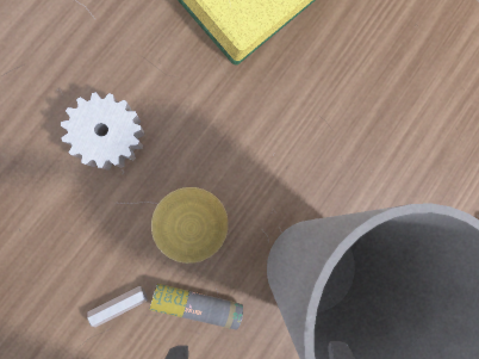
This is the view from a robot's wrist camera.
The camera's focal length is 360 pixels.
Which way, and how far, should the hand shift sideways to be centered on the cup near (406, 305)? 0.074 m right.
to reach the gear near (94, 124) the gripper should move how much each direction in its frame 0.082 m left, then 0.039 m up, then 0.107 m forward.
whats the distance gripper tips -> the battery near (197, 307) Approx. 0.102 m.
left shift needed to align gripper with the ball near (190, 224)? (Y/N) Y.
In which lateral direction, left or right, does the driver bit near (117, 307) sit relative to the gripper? Left.
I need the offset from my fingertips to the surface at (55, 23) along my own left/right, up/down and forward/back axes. 0.111 m left, then 0.088 m up, then 0.145 m forward.
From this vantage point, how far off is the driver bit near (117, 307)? Approx. 0.194 m.
